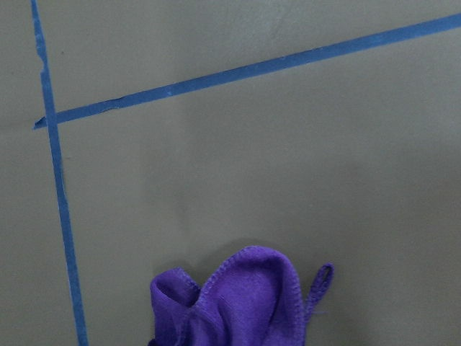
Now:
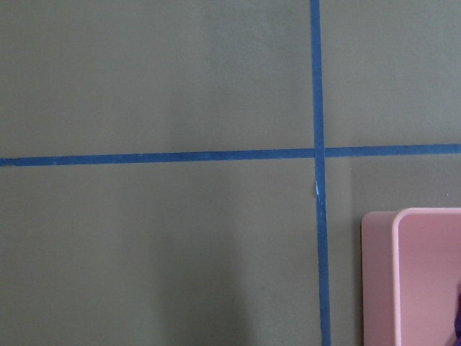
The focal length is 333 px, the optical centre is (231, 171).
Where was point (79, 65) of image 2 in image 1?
out of view
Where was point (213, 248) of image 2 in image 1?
[417, 164]
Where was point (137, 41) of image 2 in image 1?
out of view
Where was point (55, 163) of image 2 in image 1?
[170, 92]
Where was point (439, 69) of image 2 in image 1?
out of view
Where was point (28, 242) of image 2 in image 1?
[153, 201]
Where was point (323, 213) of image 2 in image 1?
out of view
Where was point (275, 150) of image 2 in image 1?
out of view
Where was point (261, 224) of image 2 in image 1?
out of view
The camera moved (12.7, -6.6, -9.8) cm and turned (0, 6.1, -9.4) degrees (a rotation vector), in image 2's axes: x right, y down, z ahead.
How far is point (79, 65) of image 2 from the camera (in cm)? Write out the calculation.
Same point in image 1: out of view, so can't triangulate
Estimated depth ≈ 37.3 cm
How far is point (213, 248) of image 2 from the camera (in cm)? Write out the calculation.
Same point in image 1: (417, 164)
Lens distortion: small
Corrected for the turn = (417, 164) rotated by (0, -6.1, 9.4) degrees = (372, 190)
Disparity in x = 372 - 213 = 159 px
Pixels from centre = 372 - 231 = 141 px
Depth = (focal length · move right - pixels from centre · move ahead) / disparity = (333 · 12.7 - 141 · (-9.8)) / 159 = (4229.1 - (-1381.8)) / 159 = 5610.9 / 159 = 35.3 cm
